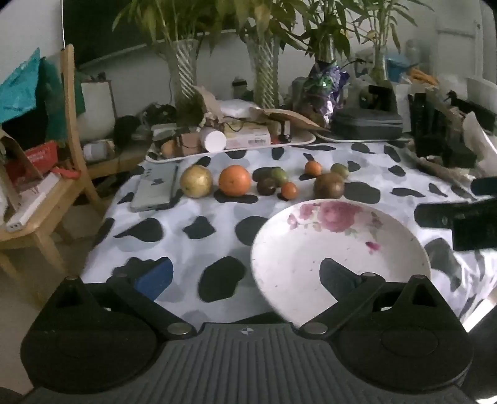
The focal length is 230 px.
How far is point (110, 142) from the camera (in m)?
0.835
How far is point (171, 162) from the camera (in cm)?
49.5
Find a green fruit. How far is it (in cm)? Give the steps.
Position in the image: (337, 166)
Endpoints: (332, 165), (349, 175)
Size in the image = √((349 - 332)² + (175 - 165)²) = 20 px
Actual size ≈ 3.6 cm
Distance from the camera = focal length × actual size / size in the image = 230 × 3.6 / 20 = 41.4 cm
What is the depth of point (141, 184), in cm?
42.6
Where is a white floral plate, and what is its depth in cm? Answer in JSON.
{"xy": [303, 249], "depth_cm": 26.9}
